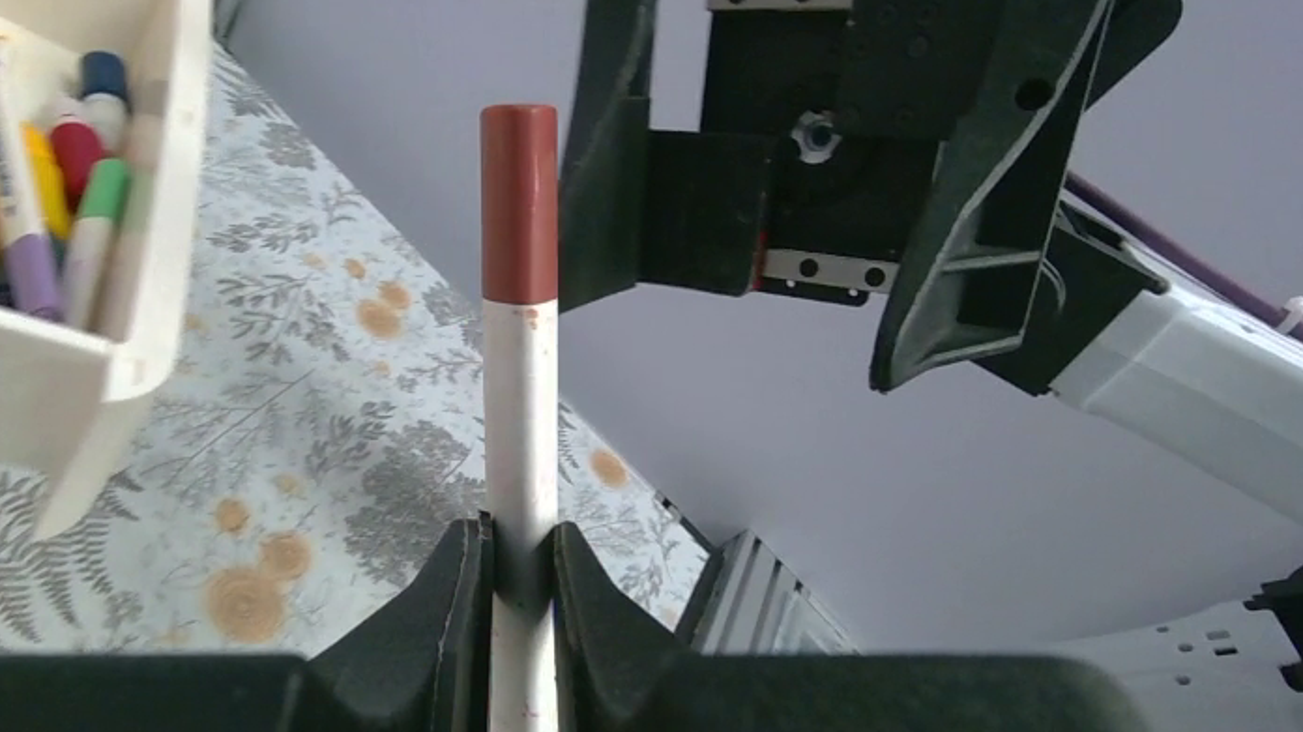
Prompt: Length of the brown cap at (513,124) (centimeters)?
Response: Around 3.0 centimetres long.

Prompt: I need the width of the brown cap at (513,124). (in centimeters)
Response: Around 1.2 centimetres, I'd say.

Prompt: Quick one: the white marker at (23,240) or the brown cap at (513,124), which is farther out from the camera?
Response: That would be the white marker.

